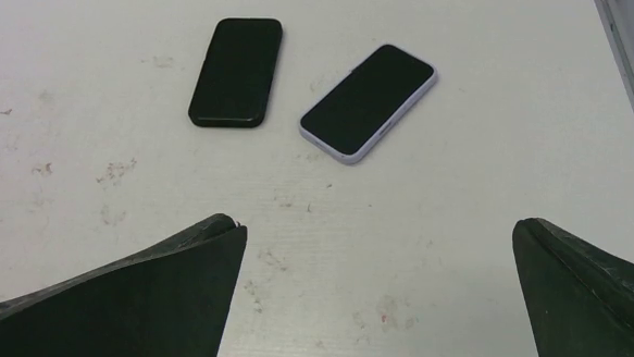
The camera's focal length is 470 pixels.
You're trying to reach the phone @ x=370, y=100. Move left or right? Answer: left
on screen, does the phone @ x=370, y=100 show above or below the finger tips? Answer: above
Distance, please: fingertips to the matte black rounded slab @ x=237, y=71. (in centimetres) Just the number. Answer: 40.2
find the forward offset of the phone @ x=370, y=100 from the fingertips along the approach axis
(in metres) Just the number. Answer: 0.276
